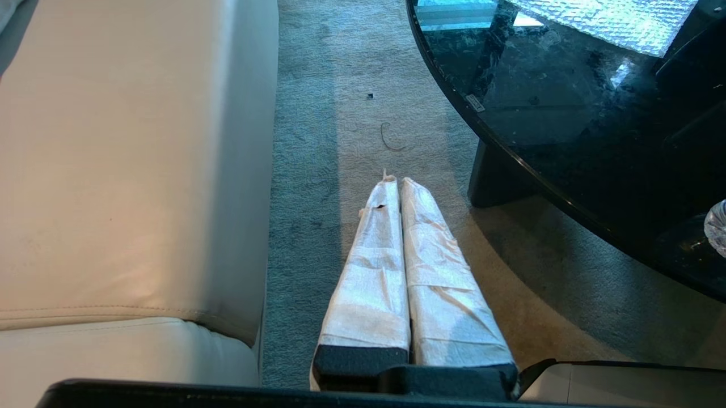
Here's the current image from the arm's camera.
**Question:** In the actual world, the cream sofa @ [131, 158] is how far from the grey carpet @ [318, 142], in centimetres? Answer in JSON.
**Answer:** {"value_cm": 58.0}

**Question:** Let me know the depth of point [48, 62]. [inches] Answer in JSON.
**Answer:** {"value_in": 16.5}

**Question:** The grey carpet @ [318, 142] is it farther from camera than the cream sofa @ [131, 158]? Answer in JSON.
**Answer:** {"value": true}

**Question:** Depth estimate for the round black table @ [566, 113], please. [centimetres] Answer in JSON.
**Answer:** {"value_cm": 39.3}

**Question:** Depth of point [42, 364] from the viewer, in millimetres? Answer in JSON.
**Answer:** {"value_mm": 293}

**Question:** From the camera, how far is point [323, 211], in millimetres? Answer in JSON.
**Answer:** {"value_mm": 835}

